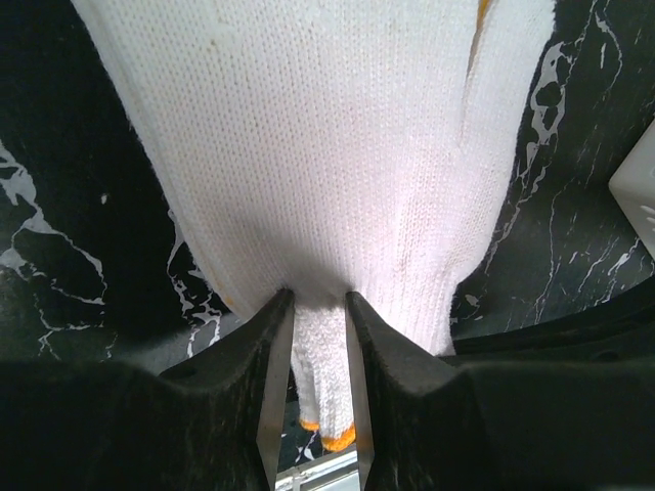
Prompt: Estimate the true distance between the spot at pixel (535, 456) and the spot at pixel (517, 335). In centimetres, please. Return JSON.
Response: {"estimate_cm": 16.4}

Prompt: Camera-to-spot at pixel (376, 191) range? In centimetres, please. Return JSON.
Response: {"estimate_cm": 13.8}

Prompt: Guess how far the spot at pixel (535, 456) is from the lens. In centimetres, please. Return JSON.
Response: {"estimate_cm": 3.0}

Prompt: In three-dimensional space, how far apart are the spot at pixel (376, 191) and the spot at pixel (424, 413)? In centimetres, please. Return JSON.
Response: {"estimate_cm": 9.9}

Prompt: The spot at pixel (408, 231) or the spot at pixel (73, 249), farther from camera? Return JSON.
Response: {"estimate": "spot at pixel (408, 231)"}

